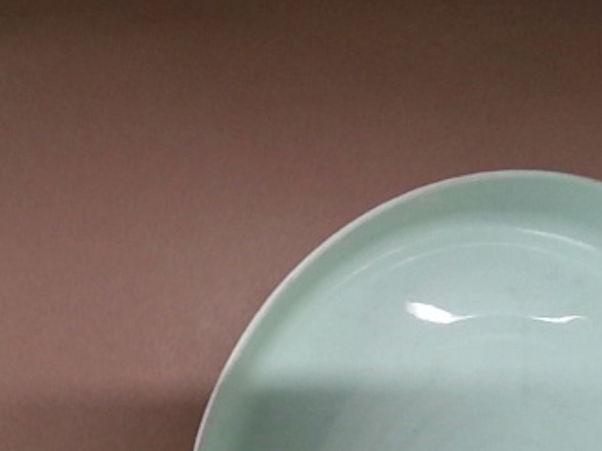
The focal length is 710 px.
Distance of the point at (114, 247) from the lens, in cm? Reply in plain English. Looking through the camera, the point at (114, 247) is about 23.3 centimeters away.
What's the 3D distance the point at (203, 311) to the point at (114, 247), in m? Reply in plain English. The distance from the point at (203, 311) to the point at (114, 247) is 0.038 meters.
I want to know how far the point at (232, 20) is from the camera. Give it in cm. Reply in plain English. Looking through the camera, the point at (232, 20) is about 25.0 centimeters away.
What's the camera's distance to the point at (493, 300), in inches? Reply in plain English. Along the camera's viewing axis, the point at (493, 300) is 7.6 inches out.
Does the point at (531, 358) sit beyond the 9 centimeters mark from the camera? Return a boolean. true
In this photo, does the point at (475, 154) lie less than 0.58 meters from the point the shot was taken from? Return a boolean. true
